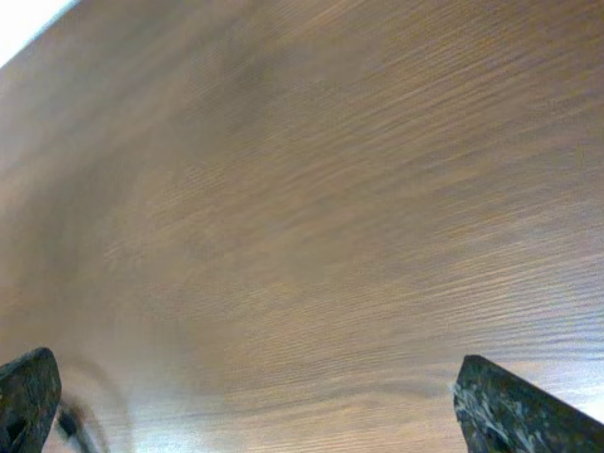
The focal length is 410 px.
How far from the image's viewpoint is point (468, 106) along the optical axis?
0.903 feet

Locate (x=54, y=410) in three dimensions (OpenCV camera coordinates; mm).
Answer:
(-57, 43, 89)

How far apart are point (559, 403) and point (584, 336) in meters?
0.230

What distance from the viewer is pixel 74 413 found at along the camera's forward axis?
0.400 metres

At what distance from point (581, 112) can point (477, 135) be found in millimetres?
56

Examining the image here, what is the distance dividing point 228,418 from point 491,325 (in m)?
0.220

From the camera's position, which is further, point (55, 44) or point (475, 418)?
point (55, 44)

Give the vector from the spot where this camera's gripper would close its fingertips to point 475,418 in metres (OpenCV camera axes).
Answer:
(0.047, 0.007, -0.002)

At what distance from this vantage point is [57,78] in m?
0.383

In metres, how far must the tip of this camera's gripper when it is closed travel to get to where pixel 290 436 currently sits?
0.268

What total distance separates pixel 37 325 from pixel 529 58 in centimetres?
49.4

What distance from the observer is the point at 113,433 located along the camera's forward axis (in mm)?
385

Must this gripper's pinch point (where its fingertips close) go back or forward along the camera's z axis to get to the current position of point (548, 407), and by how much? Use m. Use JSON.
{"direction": "back", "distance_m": 0.021}

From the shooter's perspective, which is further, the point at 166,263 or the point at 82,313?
the point at 82,313

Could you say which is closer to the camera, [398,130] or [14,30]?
[398,130]

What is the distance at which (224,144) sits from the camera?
0.330 metres

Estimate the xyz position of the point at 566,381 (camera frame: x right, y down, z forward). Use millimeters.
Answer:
(162, 96, 268)

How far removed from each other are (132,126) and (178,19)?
3.95 inches

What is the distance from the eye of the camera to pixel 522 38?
0.264 meters

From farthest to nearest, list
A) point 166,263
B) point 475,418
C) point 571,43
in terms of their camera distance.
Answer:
1. point 166,263
2. point 571,43
3. point 475,418

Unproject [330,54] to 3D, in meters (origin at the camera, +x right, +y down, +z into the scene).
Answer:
(0.020, -0.125, 0.301)

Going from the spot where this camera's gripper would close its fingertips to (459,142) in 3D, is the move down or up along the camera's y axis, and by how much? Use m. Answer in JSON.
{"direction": "up", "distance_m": 0.089}

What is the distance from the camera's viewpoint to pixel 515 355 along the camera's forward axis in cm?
27.5

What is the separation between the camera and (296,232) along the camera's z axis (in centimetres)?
31.6

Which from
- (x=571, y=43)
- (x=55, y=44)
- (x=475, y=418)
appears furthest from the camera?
(x=55, y=44)

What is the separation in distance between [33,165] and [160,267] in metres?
0.189

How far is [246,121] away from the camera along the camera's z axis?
324 mm
